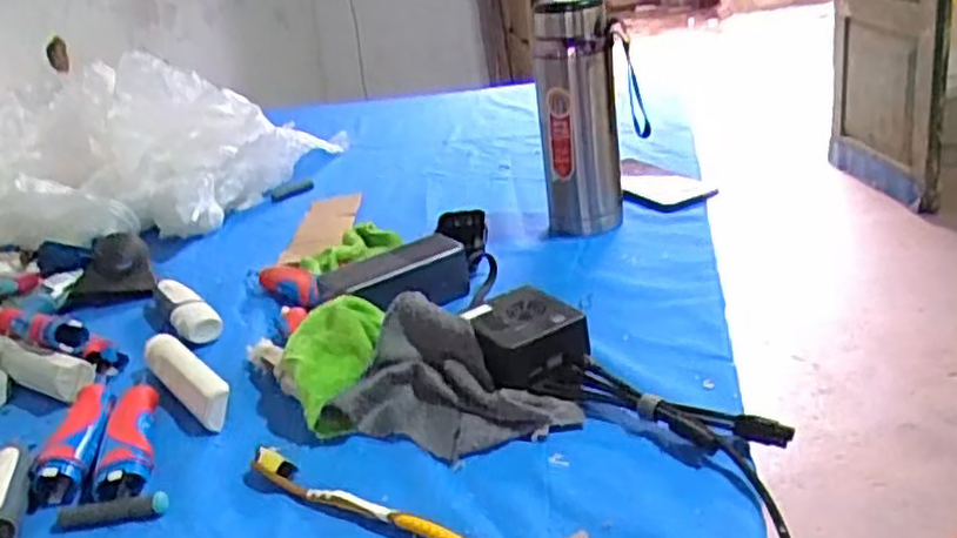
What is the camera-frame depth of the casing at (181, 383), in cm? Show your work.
Edge pixels: (146, 341), (225, 420)
Physical size parallel to the image plane ≈ 8.9 cm
Size in pixels = √((225 − 146)² + (420 − 341)²) = 112 px
Focal length ≈ 810 px
Depth = focal length × physical size / size in pixels = 810 × 8.9 / 112 = 64.4 cm
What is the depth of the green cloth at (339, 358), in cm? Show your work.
Edge pixels: (361, 298), (318, 437)
Physical size parallel to the image plane ≈ 10.8 cm
Size in pixels = √((361 − 318)² + (437 − 298)²) = 145 px
Depth = focal length × physical size / size in pixels = 810 × 10.8 / 145 = 60.3 cm
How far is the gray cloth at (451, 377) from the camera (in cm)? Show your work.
Edge pixels: (389, 305), (582, 424)
Physical size parallel to the image plane ≈ 15.8 cm
Size in pixels = √((582 − 389)² + (424 − 305)²) = 227 px
Depth = focal length × physical size / size in pixels = 810 × 15.8 / 227 = 56.4 cm
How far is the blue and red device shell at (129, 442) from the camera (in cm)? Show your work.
Edge pixels: (145, 383), (115, 499)
Physical size parallel to the image plane ≈ 8.5 cm
Size in pixels = √((145 − 115)² + (499 − 383)²) = 120 px
Depth = focal length × physical size / size in pixels = 810 × 8.5 / 120 = 57.4 cm
